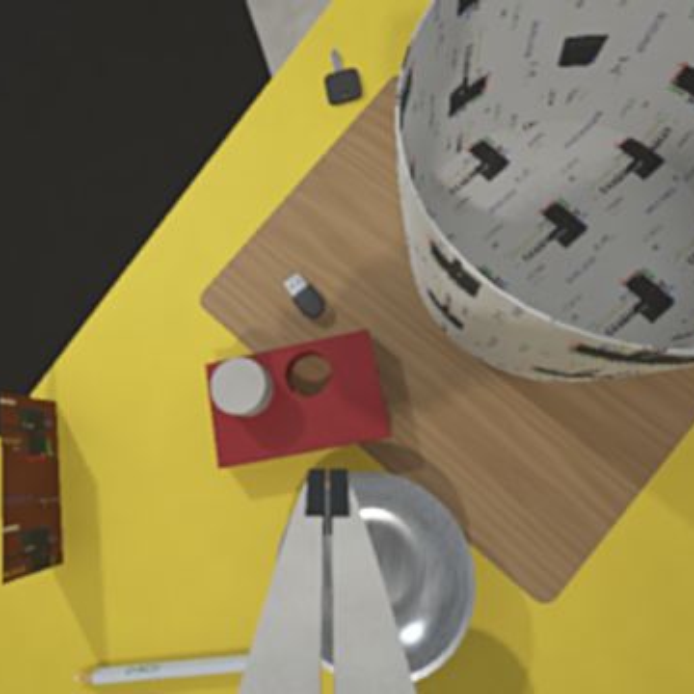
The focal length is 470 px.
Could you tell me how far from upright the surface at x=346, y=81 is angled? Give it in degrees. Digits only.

90

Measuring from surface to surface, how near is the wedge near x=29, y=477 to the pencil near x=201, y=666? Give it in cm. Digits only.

6

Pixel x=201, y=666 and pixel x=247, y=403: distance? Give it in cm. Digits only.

15

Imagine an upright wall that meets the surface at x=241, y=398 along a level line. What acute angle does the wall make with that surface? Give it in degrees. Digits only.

89

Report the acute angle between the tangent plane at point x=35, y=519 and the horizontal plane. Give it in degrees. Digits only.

90

